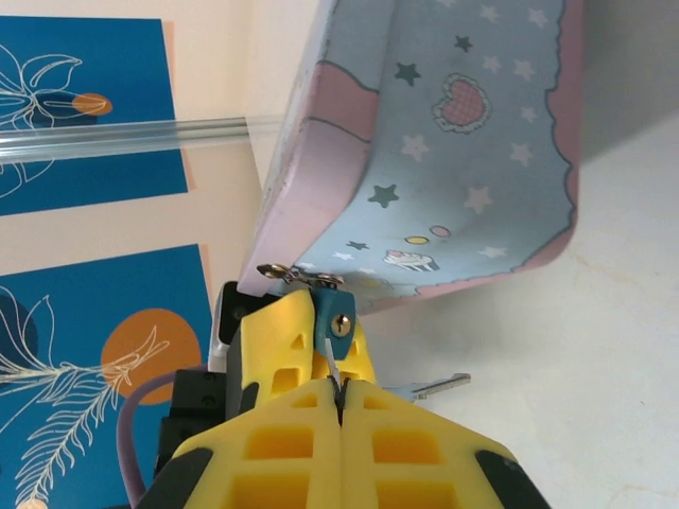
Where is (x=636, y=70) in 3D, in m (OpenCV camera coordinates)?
(0.095, -0.059, 0.132)

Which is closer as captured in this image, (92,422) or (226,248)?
(92,422)

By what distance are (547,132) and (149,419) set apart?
742mm

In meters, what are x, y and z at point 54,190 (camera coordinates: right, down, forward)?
(-0.511, -0.116, 0.745)

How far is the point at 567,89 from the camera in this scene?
0.374ft

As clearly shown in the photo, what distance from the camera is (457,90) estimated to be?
107 millimetres

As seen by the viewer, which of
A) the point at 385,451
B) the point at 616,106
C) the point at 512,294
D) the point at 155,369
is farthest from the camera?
the point at 155,369

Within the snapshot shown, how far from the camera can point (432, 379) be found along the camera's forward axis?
11.47 inches

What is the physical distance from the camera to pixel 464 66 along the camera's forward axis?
108mm

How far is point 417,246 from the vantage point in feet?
0.390

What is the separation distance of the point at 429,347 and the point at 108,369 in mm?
610

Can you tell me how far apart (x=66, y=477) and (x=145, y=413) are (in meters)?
0.137

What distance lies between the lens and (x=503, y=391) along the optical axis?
222 millimetres

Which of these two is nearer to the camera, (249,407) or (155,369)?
(249,407)

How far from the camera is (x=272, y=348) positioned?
150 millimetres

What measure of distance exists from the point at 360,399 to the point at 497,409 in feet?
0.588

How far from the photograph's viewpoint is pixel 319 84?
94 mm
